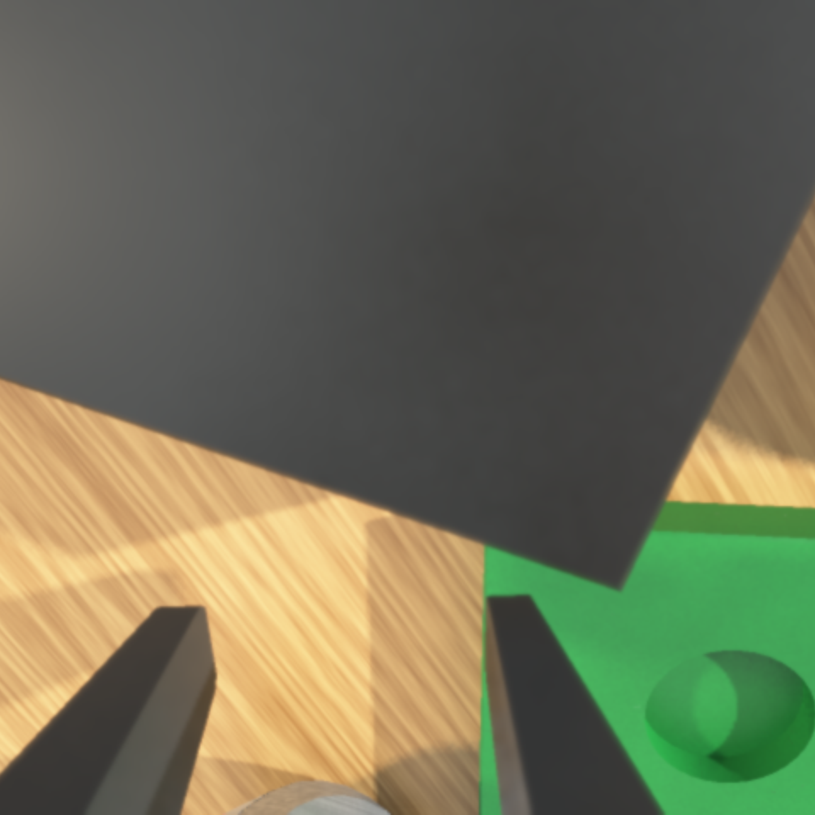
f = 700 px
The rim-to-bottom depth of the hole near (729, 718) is 0.6 cm.
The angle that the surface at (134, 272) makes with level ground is 0°.
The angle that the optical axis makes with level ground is 69°.
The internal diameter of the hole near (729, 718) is 2.7 cm.
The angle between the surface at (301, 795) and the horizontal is 64°.
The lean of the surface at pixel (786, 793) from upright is 90°.
